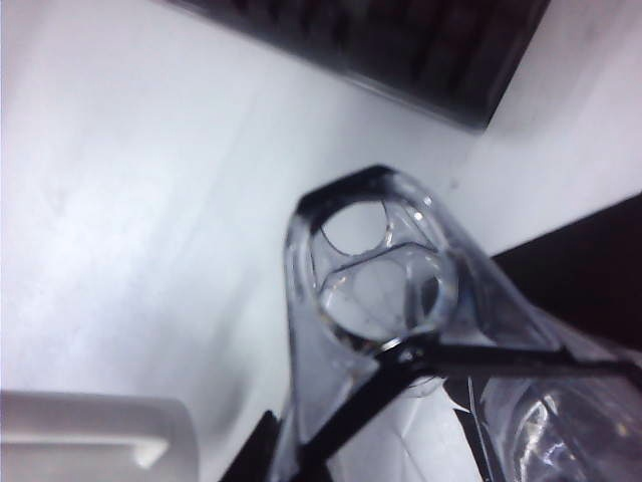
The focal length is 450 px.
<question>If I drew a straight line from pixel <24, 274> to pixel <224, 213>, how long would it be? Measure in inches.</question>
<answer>5.9 in</answer>
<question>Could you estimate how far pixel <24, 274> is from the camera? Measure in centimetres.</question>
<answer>31.1 cm</answer>
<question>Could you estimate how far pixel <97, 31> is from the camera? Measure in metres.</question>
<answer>0.307 m</answer>
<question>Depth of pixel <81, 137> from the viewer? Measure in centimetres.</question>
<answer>30.6 cm</answer>
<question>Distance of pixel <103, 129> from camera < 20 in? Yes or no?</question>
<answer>yes</answer>
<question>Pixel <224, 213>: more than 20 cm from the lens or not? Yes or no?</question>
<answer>yes</answer>
